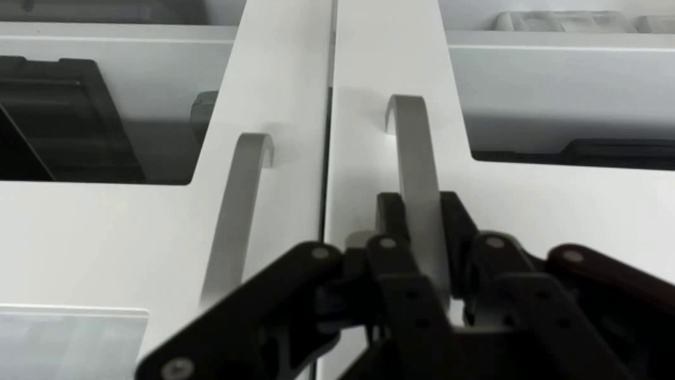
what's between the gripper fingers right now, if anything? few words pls a grey cabinet handle
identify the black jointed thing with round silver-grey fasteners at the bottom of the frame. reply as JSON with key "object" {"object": "robot gripper"}
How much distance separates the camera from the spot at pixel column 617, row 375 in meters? 0.075 meters.
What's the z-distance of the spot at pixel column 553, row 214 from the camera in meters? 0.207 meters.
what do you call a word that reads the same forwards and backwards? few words a palindrome
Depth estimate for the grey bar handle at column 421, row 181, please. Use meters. 0.169 meters.
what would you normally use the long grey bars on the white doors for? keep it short pulling the doors open or shut
